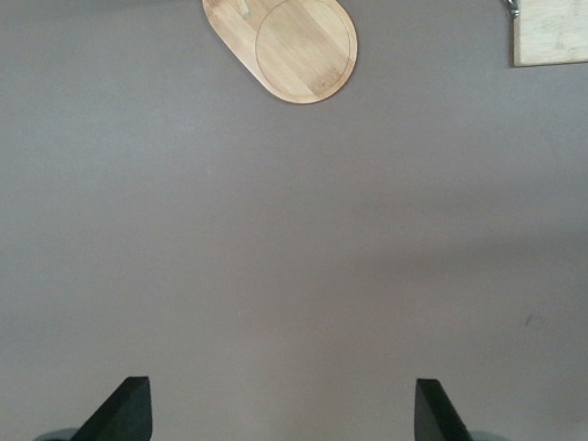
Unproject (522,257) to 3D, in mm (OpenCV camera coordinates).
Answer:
(321, 51, 615)

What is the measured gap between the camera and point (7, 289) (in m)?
0.639

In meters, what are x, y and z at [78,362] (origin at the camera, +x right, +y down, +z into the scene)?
(-0.312, 0.206, 0.653)

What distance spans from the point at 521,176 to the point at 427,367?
11.79 inches

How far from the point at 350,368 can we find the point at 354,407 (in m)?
0.064

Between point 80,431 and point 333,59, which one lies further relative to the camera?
point 333,59

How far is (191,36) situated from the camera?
0.583m

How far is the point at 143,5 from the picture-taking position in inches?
22.80

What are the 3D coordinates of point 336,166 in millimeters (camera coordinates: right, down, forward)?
(58, -72, 603)

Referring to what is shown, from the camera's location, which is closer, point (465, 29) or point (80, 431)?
point (80, 431)

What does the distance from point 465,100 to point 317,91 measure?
0.643 ft

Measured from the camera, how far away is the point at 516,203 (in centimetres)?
60.4

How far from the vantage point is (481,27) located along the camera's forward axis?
0.572m

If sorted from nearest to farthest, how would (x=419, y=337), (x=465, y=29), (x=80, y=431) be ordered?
(x=80, y=431) → (x=465, y=29) → (x=419, y=337)

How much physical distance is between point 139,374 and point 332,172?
40.2 centimetres

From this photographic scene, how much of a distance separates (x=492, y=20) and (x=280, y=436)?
0.650 metres

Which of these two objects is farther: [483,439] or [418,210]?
[483,439]

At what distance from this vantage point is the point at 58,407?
66.5cm

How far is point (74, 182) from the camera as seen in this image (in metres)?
0.615

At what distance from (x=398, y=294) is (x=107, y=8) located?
53.5cm

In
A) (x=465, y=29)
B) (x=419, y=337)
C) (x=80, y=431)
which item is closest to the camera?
(x=80, y=431)

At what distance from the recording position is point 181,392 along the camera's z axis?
0.657 m

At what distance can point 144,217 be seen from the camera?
2.032 ft
